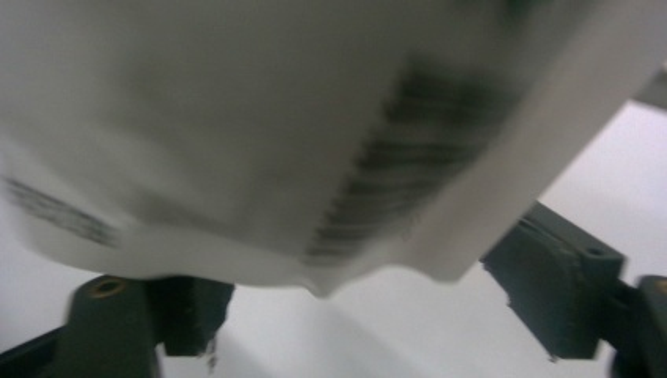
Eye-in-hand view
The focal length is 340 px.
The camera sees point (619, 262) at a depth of 64 millimeters.
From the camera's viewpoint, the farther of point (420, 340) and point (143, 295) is point (420, 340).
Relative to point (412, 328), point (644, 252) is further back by 43 millimeters.
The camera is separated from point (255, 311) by 140 millimeters.
